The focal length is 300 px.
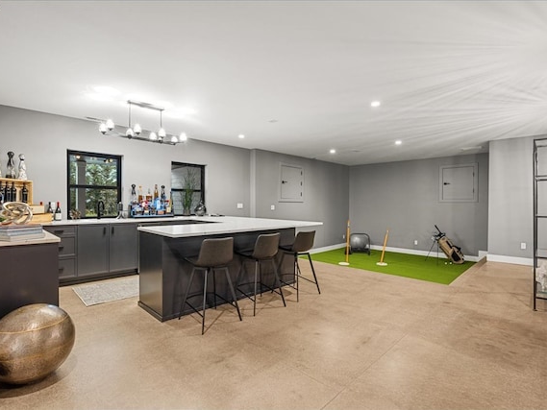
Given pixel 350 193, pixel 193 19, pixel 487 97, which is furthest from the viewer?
pixel 350 193

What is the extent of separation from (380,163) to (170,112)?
22.5 ft

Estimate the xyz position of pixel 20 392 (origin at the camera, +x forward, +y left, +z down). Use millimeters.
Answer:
(1894, 1645, 1219)

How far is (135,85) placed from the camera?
3365 millimetres

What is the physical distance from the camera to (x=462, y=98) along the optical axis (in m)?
3.78

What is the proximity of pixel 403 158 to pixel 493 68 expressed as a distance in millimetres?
5676

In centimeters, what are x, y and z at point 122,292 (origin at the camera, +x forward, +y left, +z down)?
(402, 206, 119)

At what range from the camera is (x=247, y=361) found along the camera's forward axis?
2361 millimetres

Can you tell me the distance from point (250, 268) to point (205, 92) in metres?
2.32

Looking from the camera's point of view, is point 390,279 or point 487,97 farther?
point 390,279

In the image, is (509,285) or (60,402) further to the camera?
(509,285)

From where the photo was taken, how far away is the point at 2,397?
183 cm

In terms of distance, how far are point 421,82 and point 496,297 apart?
3036mm

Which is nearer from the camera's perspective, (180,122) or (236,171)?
(180,122)

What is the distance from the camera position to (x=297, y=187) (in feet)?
26.8

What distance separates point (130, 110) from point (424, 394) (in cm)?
462

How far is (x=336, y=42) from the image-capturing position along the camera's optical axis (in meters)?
2.51

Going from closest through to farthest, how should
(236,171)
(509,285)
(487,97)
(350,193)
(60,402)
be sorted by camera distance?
(60,402) < (487,97) < (509,285) < (236,171) < (350,193)

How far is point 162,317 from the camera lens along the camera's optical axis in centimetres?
309

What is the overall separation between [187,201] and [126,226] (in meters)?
1.45

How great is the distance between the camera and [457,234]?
7.95 m

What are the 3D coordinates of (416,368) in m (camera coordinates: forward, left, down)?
(2.34, -1.09, 1.25)

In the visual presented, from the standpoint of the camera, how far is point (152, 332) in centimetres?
282
